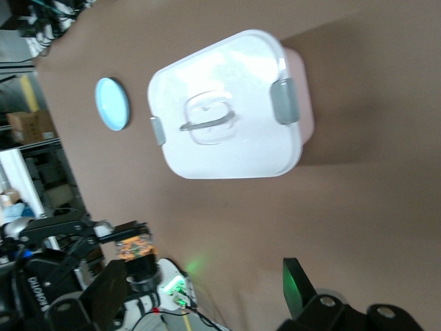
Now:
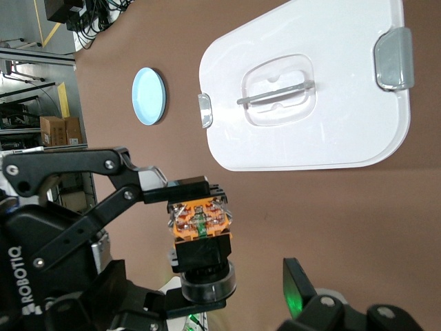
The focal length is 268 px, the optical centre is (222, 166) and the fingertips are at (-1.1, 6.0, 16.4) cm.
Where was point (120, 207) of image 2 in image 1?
[87, 249]
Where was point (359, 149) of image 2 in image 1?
[271, 164]
